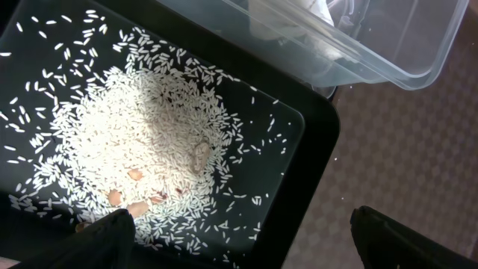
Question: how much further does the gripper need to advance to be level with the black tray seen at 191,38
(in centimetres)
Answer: 13.3 centimeters

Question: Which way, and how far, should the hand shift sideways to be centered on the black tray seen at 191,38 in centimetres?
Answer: Left by 3.8 centimeters

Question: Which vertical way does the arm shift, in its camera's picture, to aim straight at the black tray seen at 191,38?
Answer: Up

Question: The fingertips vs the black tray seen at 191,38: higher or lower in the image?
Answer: Lower

